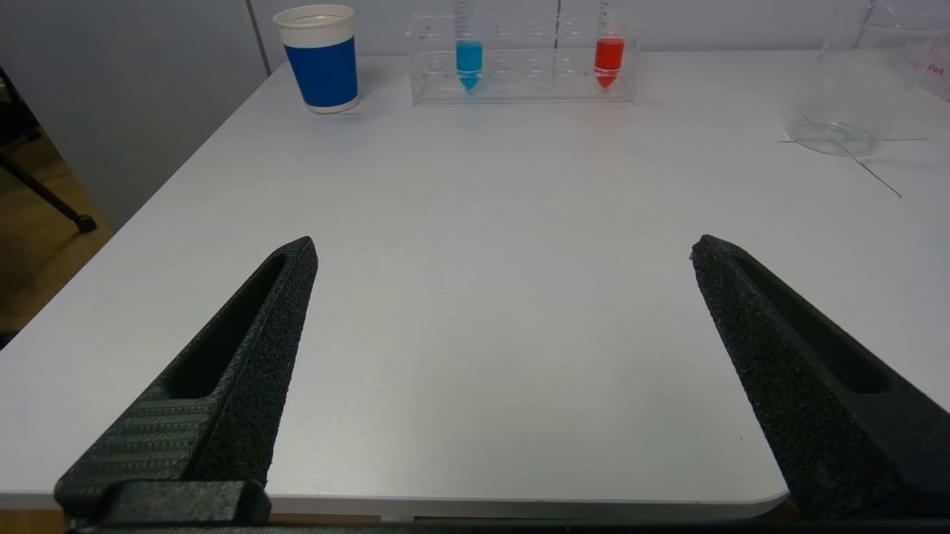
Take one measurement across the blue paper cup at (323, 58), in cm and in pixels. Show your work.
True size ~ 6.4 cm
Edges: (290, 61), (355, 57)
Size in the image = sqrt((355 - 290)**2 + (61 - 57)**2) = 65 px
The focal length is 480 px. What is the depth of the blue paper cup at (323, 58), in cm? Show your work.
Depth = focal length * true size / size in the image = 480 * 6.4 / 65 = 47.3 cm
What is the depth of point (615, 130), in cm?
46.7
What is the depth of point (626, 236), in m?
0.34
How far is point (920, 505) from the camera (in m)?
0.06
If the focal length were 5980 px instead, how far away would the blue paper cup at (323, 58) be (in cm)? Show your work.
Depth = focal length * true size / size in the image = 5980 * 6.4 / 65 = 588.8 cm
